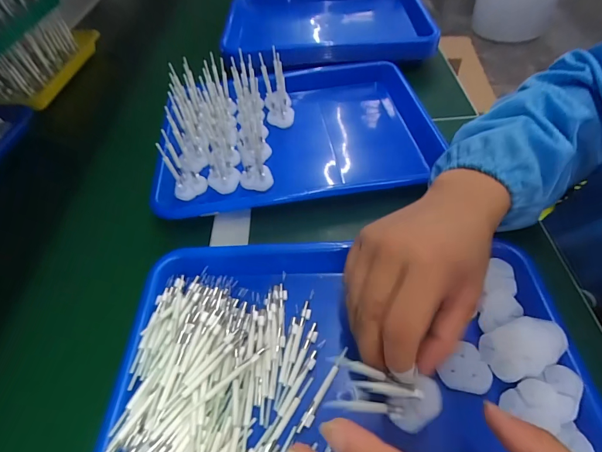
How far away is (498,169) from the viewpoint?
0.260m

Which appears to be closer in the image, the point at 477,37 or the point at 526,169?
the point at 526,169

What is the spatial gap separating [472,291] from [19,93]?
25.94 inches

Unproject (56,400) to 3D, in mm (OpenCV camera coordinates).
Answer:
(-495, 353, 679)

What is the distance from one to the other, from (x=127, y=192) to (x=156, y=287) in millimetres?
518

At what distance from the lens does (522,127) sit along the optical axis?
0.264 metres

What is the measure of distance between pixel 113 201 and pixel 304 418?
0.653m

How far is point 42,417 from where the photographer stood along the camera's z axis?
0.662 m

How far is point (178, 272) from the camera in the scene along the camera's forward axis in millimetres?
305

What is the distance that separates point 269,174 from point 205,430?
0.258m

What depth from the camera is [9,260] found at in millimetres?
658

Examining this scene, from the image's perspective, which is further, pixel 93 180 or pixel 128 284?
pixel 128 284

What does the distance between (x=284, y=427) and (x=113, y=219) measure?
2.103ft

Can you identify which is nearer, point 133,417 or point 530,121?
point 133,417

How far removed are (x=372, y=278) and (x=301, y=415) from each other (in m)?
0.114

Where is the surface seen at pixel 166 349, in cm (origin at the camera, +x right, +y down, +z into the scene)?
(-10.1, 9.3, 25.3)

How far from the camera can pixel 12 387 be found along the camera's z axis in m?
0.649

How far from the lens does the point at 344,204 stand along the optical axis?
378 millimetres

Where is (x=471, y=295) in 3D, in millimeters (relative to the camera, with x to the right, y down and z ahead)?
(115, 47, 227)

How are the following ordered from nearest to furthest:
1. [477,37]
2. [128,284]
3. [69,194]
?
[69,194] < [128,284] < [477,37]

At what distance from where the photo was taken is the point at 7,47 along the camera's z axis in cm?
49.1

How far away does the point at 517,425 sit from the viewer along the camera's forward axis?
0.179 m

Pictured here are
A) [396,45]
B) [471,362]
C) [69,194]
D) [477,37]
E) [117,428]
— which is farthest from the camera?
[477,37]
